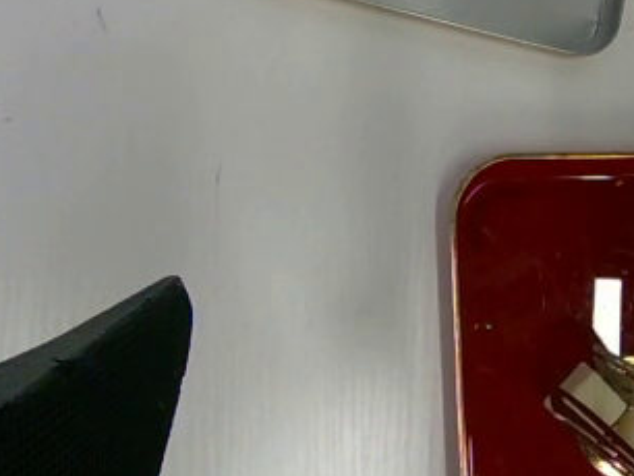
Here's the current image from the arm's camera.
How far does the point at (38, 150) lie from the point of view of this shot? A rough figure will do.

About 0.35 m

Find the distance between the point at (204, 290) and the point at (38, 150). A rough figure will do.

About 0.09 m

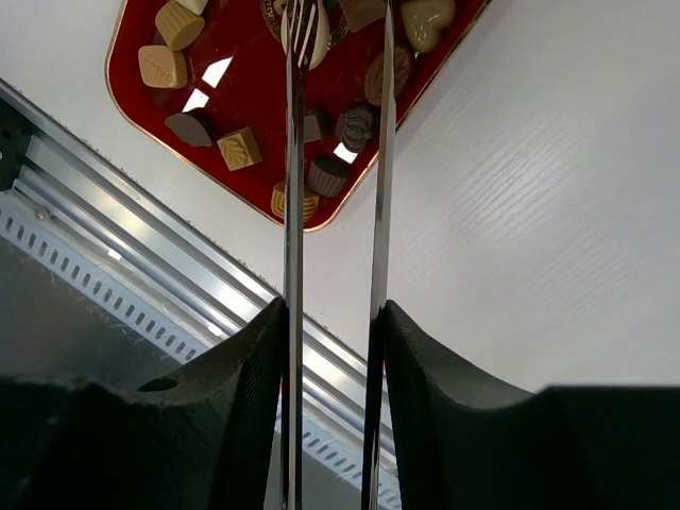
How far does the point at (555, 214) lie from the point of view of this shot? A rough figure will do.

About 0.25 m

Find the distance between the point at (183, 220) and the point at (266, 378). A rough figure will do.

About 0.25 m

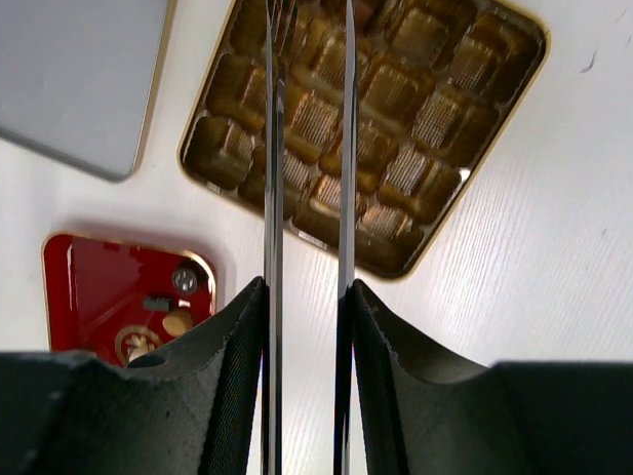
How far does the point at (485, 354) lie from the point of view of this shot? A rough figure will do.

About 0.34 m

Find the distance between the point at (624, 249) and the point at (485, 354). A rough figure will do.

About 0.13 m

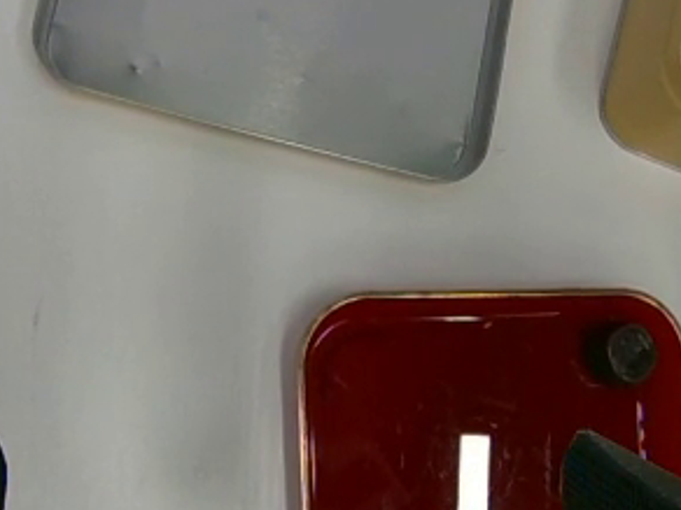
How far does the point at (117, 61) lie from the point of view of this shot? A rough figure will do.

About 0.36 m

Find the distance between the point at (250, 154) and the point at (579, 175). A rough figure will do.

About 0.14 m

